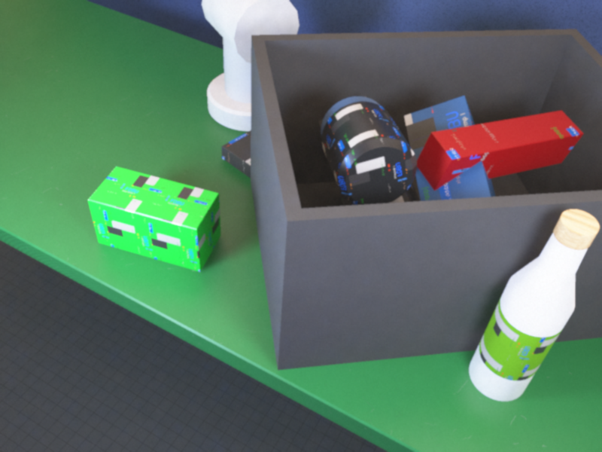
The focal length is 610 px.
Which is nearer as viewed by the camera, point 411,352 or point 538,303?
point 538,303

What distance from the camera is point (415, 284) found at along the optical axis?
574 millimetres

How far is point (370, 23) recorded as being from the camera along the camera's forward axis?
3.637 ft

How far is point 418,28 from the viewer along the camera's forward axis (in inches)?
42.06

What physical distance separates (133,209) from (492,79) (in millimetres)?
468

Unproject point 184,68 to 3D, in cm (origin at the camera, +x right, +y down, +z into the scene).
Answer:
(-19.8, -26.8, 104.7)

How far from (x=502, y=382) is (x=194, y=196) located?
0.391m

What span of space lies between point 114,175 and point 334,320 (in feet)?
1.079

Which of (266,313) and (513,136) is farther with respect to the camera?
(266,313)

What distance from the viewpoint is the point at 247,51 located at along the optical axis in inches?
32.97

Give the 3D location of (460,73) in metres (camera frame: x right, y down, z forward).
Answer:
(0.197, -0.188, 0.760)

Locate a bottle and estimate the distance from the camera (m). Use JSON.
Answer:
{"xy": [532, 311], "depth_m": 0.538}

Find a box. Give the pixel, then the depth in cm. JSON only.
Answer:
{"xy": [498, 147], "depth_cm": 60.1}

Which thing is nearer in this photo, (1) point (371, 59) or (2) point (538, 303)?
(2) point (538, 303)

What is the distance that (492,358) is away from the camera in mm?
603

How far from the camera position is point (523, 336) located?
1.834 ft

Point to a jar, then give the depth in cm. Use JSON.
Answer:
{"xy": [366, 152], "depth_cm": 55.3}

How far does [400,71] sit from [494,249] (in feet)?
0.941

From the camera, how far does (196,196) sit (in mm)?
717

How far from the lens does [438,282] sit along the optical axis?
57.7 centimetres
